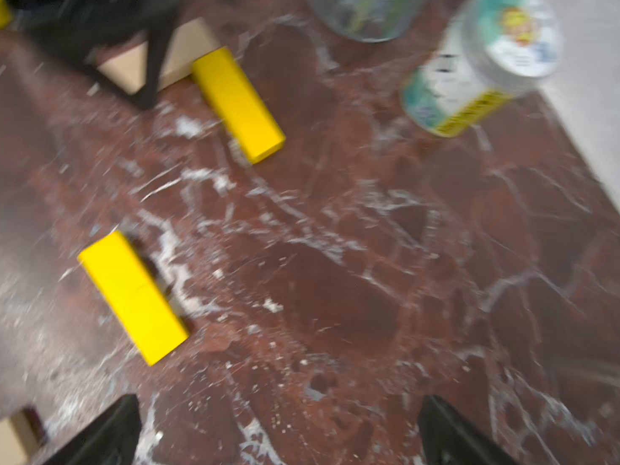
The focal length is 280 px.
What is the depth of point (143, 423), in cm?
20.9
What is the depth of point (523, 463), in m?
0.269
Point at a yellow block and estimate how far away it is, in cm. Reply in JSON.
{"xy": [111, 262], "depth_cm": 20.5}
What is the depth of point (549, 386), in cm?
28.6
